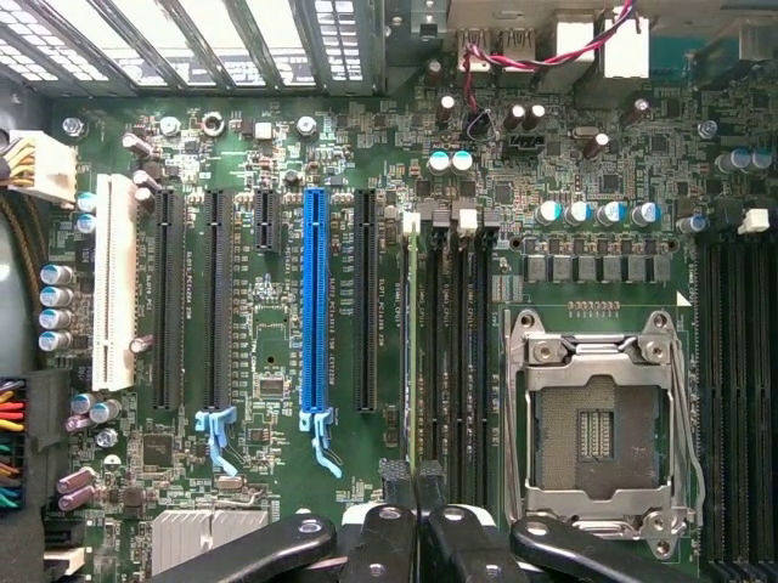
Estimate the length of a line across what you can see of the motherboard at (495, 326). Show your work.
Physical span ≈ 28.9 cm
Opposite edges: (45, 333), (740, 323)
Span in pixels = √((740 - 45)² + (333 - 323)²) = 695 px
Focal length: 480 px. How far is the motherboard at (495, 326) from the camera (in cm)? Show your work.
Distance = focal length · physical span / span in pixels = 480 · 28.9 / 695 = 20.0 cm
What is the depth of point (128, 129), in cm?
20.5
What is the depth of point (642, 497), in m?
0.195
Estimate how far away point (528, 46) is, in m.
0.189
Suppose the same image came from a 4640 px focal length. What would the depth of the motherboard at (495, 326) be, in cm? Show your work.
Distance = focal length · physical span / span in pixels = 4640 · 28.9 / 695 = 192.9 cm
